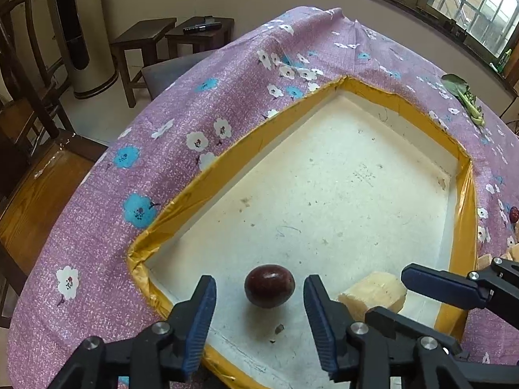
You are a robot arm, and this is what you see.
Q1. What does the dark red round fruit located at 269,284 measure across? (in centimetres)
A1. approximately 2.8 cm

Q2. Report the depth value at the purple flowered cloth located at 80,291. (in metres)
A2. approximately 0.122 m

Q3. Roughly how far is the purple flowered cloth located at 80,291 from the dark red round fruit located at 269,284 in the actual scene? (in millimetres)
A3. approximately 122 mm

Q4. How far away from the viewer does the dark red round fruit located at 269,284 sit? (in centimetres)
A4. approximately 12.4 cm

